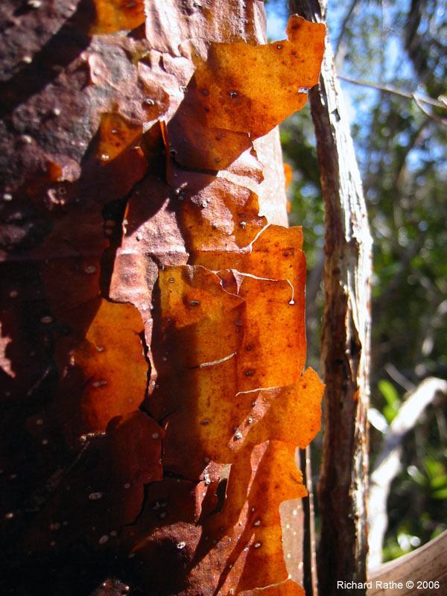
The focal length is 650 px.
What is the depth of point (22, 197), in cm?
26.0
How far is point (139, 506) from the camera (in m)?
0.271
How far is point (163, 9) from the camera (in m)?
0.279
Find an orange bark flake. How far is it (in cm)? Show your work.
Location: (260, 79)
Endpoints: (203, 110), (322, 45)
Size in pixels = √((322 − 203)² + (110 − 45)²) = 136 px
Actual size ≈ 6.0 cm
Depth = focal length × actual size ÷ size in pixels = 650 × 6.0 ÷ 136 = 28.7 cm
